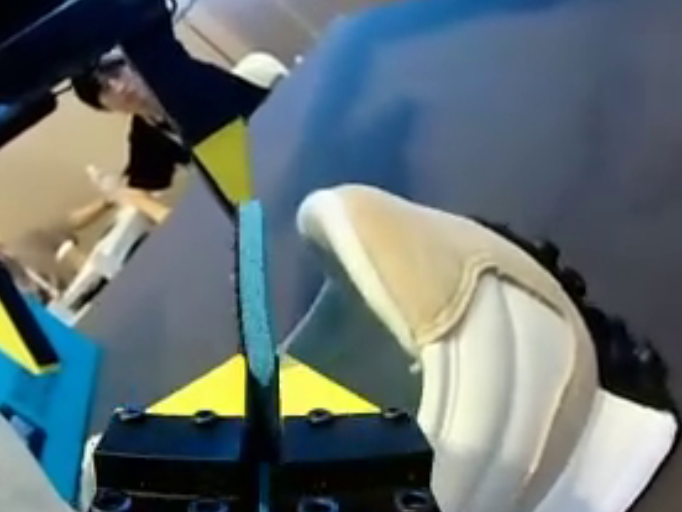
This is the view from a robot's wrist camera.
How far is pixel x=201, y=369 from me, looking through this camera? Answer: roughly 40.9 centimeters
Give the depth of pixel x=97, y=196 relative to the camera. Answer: roughly 217.7 centimeters
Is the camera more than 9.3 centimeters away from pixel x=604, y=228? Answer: yes
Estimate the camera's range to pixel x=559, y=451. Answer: roughly 11.4 centimeters
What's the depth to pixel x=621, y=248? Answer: roughly 19.2 centimeters
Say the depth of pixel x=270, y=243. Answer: roughly 47.6 centimeters
